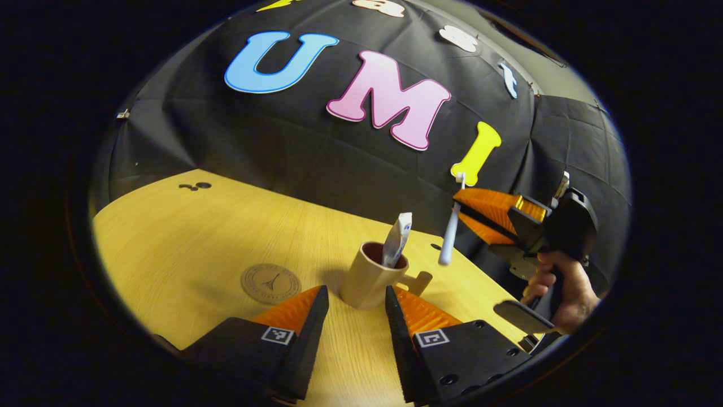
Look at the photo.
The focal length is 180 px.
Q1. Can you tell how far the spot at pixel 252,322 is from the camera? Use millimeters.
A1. approximately 68 mm

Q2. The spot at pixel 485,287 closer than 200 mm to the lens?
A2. no

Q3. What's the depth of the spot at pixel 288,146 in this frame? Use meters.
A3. approximately 0.480 m

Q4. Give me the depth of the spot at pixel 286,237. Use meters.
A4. approximately 0.359 m

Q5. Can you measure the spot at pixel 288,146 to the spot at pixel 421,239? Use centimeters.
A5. approximately 59.3 cm

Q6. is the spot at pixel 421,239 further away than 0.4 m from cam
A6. yes

